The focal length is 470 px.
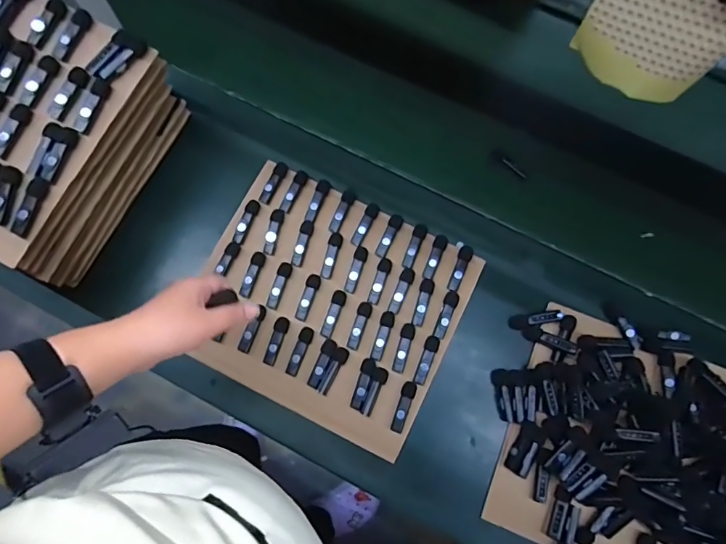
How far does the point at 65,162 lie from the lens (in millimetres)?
517

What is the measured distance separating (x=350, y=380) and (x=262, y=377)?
0.377 feet

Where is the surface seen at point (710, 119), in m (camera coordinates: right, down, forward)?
(0.599, -0.264, 0.808)

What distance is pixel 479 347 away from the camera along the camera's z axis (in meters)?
0.63

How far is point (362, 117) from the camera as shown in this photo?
0.80m

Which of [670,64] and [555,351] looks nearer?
[670,64]

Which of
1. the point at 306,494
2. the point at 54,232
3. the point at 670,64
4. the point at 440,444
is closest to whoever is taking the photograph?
the point at 670,64

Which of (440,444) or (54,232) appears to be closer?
(54,232)

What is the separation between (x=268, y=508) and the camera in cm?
40.9

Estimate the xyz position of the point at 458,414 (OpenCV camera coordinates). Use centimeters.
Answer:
(12.5, 18.7, 61.3)

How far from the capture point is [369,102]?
0.81 metres

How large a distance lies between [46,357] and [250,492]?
0.664ft

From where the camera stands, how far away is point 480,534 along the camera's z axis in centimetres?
59.1

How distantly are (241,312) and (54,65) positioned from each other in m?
0.39

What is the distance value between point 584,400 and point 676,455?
115mm

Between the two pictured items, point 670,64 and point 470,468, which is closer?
point 670,64

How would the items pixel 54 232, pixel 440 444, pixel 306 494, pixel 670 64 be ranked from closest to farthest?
pixel 670 64 < pixel 54 232 < pixel 440 444 < pixel 306 494

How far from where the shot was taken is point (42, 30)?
1.763 ft

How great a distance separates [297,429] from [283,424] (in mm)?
19

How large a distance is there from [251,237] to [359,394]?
26.2 centimetres

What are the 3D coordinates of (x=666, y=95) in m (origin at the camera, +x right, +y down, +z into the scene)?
(0.238, -0.139, 0.368)

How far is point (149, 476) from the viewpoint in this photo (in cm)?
39.5

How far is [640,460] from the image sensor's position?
0.57 m
